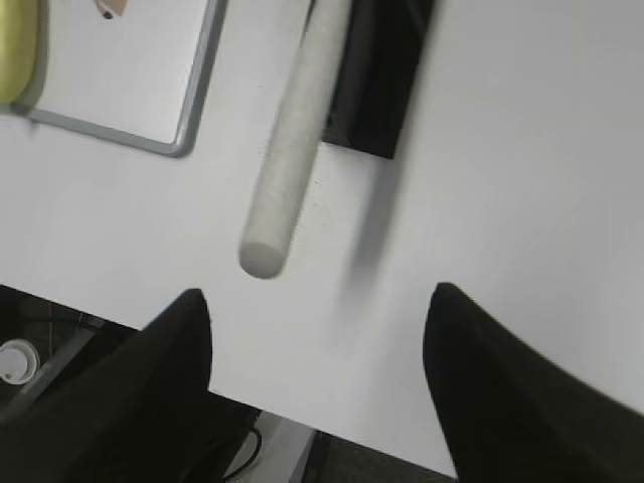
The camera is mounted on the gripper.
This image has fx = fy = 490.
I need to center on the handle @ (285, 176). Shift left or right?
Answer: The handle @ (285, 176) lies to the gripper's left.
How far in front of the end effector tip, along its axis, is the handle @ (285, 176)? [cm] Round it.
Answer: The along-axis distance from the fingertips to the handle @ (285, 176) works out to 7 cm.
